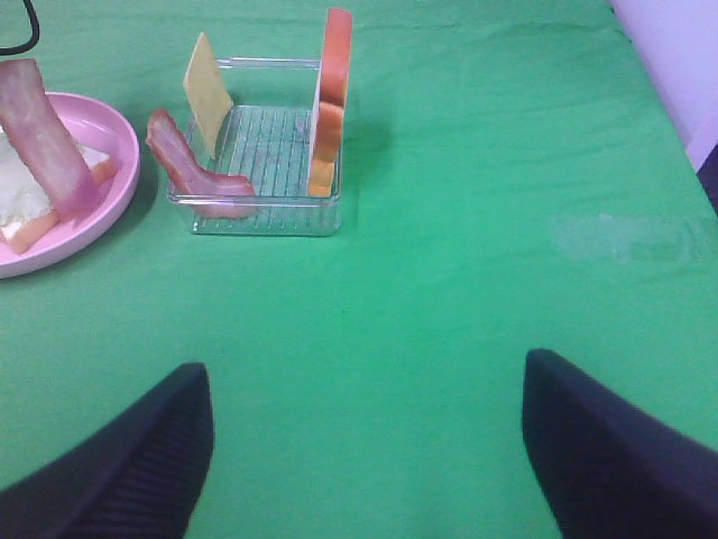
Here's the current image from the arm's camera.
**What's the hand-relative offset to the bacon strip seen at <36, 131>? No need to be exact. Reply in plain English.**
To get to the bacon strip seen at <36, 131>: 23 cm to the left, 0 cm up and 33 cm forward.

